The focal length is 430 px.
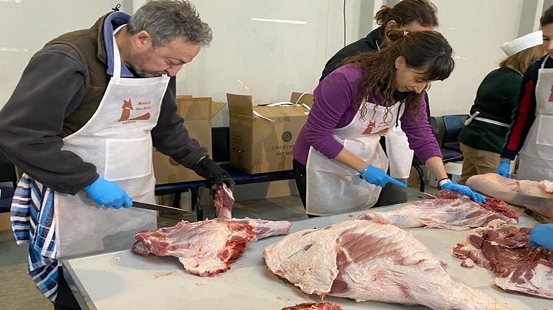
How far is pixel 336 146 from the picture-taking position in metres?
2.47

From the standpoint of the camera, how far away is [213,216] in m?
4.80

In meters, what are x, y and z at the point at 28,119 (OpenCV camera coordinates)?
(-0.94, -0.14, 1.70)

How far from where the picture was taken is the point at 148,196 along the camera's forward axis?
7.54 feet

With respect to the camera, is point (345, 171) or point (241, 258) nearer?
point (241, 258)

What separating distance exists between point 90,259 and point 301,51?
14.0 feet

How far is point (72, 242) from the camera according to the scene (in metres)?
2.01

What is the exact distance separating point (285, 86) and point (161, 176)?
6.86 ft

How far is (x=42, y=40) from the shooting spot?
13.9ft

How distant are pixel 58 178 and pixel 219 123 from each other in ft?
11.3

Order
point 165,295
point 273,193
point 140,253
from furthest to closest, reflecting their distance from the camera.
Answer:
point 273,193, point 140,253, point 165,295

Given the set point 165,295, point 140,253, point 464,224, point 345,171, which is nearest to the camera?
point 165,295

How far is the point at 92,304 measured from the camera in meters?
1.40

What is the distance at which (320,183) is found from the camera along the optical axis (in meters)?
2.64

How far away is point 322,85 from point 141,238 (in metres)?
1.31

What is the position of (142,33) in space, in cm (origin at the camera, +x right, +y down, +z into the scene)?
(-55, -50, 180)

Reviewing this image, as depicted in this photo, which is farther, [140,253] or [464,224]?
[464,224]

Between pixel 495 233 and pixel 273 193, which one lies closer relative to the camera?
pixel 495 233

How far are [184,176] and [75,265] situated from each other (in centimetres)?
262

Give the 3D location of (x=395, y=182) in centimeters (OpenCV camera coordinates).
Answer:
(68, 15, 242)

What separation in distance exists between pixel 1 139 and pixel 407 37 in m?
1.91

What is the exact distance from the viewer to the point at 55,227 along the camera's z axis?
6.38 feet

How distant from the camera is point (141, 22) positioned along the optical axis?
1803mm
